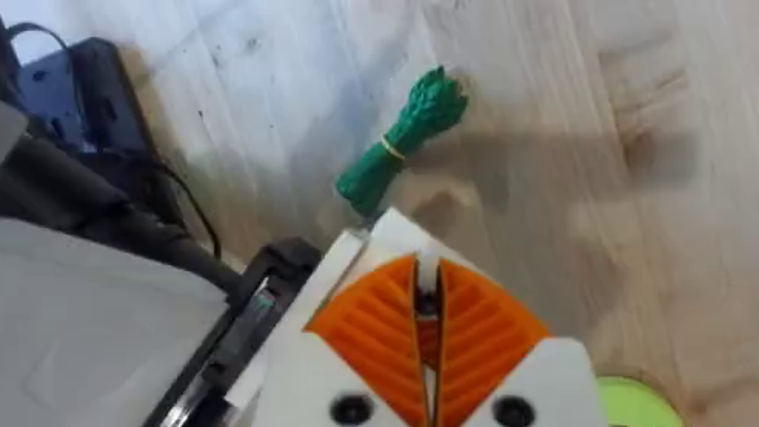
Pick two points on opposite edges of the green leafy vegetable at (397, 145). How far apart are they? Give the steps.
Actual size ≈ 9.8 cm
Opposite edges: (348, 201), (456, 80)
Apparent size = √((456 − 348)² + (201 − 80)²) = 162 px
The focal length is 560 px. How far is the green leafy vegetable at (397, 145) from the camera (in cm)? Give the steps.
Depth = focal length × actual size / apparent size = 560 × 9.8 / 162 = 33.9 cm
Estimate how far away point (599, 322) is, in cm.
36.9
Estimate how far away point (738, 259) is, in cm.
35.1
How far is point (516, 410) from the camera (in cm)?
12.3
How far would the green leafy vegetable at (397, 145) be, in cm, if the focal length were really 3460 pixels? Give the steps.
Depth = focal length × actual size / apparent size = 3460 × 9.8 / 162 = 209.3 cm
